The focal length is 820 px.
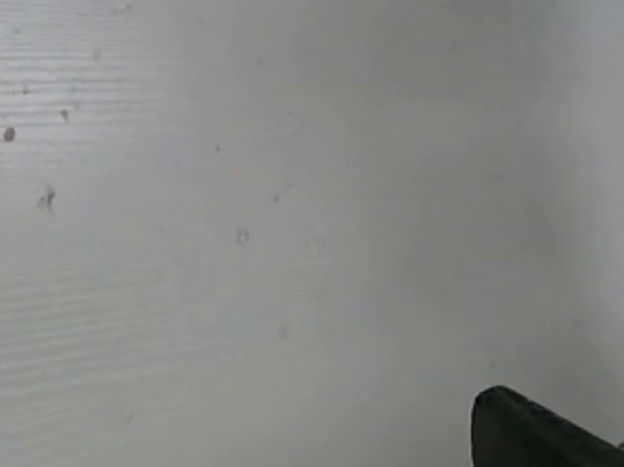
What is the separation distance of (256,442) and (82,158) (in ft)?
0.454

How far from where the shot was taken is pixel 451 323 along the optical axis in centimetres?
43.8

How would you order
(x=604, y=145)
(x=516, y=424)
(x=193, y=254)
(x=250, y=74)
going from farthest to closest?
(x=604, y=145) > (x=250, y=74) > (x=193, y=254) > (x=516, y=424)

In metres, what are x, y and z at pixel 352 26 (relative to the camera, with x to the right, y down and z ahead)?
(0.020, -0.103, 0.425)

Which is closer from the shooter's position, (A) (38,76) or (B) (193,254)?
(A) (38,76)

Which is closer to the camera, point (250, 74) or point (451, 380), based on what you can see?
point (250, 74)

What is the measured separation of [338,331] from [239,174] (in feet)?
0.286

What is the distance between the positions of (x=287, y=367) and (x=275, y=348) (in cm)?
1.1

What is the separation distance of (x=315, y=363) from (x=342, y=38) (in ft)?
0.532

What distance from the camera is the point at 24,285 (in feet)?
0.950

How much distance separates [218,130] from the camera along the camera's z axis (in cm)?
35.9

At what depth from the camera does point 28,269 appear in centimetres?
29.2

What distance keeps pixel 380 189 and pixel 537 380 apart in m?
0.156

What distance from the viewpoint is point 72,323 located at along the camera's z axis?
0.299 m

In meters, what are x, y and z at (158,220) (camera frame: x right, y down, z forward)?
(-0.063, -0.005, 0.331)

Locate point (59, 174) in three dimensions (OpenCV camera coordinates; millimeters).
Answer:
(-95, -22, 306)

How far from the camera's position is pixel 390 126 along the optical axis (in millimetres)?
431

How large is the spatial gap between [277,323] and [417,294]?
0.306ft

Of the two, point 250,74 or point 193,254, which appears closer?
point 193,254

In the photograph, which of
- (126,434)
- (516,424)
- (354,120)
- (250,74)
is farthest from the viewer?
(354,120)

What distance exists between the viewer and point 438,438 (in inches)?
16.45

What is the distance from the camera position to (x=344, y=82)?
16.31 inches

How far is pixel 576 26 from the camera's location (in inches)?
22.28
